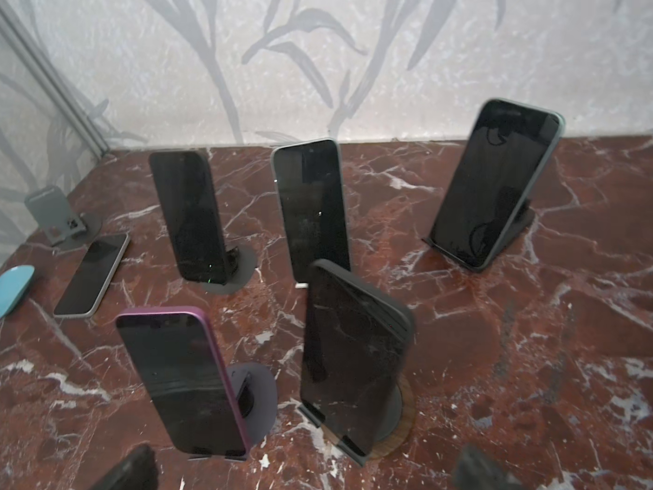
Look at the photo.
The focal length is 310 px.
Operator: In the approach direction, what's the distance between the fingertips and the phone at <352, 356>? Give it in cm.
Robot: About 9.8 centimeters
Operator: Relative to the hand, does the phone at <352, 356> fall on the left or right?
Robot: Right
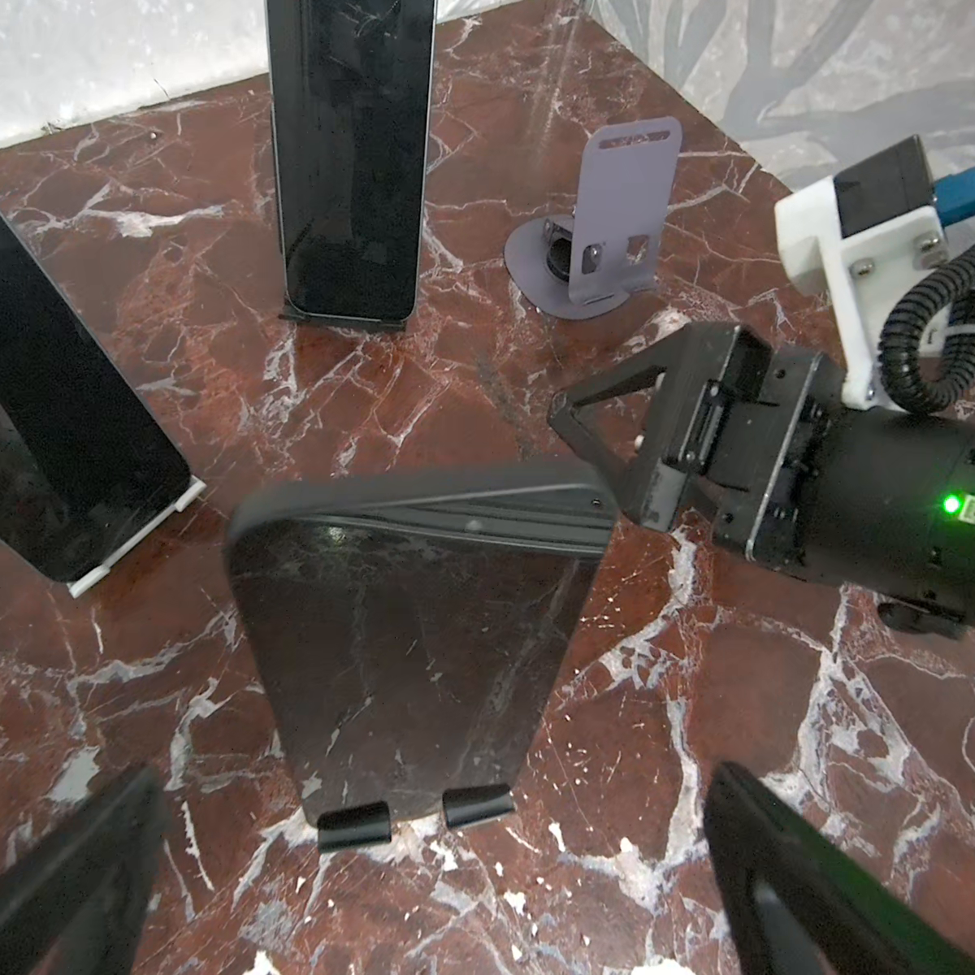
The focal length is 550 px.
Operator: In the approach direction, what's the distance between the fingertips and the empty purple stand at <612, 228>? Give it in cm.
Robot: About 27.0 centimeters
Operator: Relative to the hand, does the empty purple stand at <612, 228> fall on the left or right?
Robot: Right
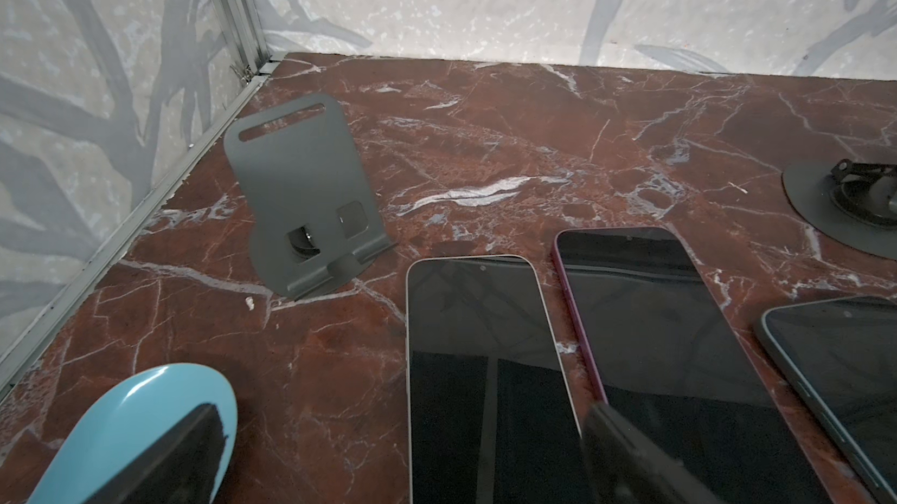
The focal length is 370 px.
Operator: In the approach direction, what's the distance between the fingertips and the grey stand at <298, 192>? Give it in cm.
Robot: About 10.5 centimeters
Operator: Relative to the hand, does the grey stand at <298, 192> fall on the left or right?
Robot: Left
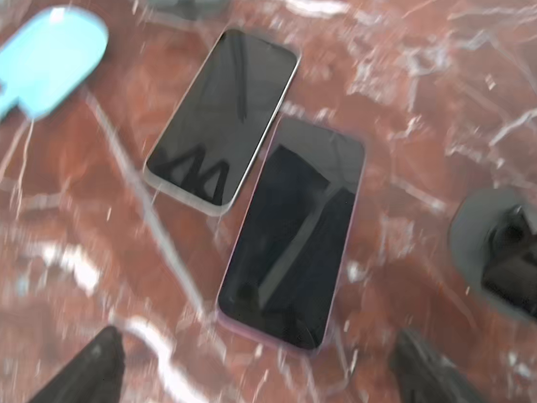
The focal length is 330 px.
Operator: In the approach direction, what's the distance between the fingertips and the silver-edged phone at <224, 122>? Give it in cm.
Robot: About 17.7 centimeters
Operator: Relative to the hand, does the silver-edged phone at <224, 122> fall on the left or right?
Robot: Left
